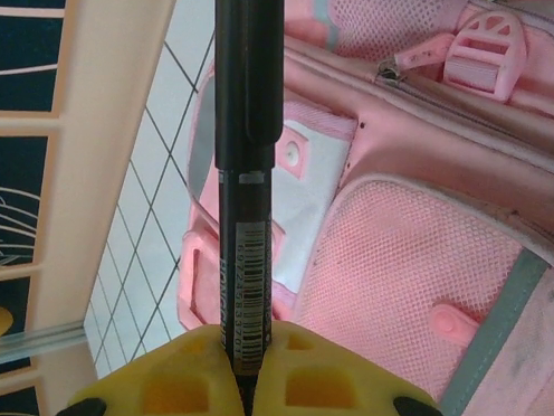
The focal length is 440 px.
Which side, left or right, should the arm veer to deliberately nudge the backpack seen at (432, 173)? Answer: Right.
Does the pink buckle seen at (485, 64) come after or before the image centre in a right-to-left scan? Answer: Before.
